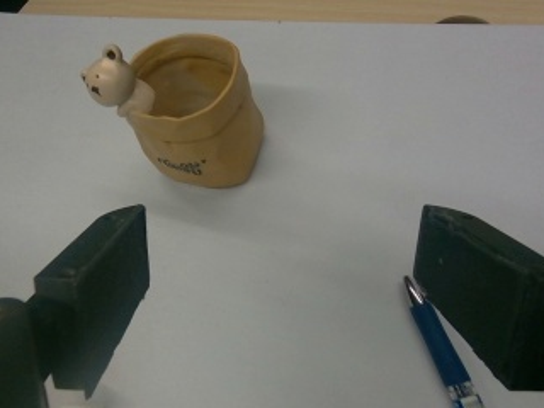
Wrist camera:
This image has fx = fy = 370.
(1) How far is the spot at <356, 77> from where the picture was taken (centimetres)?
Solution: 27.9 centimeters
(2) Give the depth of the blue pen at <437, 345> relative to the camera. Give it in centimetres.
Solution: 18.1 centimeters
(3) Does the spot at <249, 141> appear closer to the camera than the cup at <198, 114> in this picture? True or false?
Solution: False
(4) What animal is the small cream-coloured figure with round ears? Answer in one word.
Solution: Bear
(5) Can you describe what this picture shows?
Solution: A gripper's two dark fingers reach over a white surface holding a tan, sack-like cup with a little bear on its rim and a blue pen.
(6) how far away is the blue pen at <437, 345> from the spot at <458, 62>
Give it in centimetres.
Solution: 19.4 centimeters
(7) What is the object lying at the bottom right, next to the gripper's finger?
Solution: It is a blue pen with a silver tip.
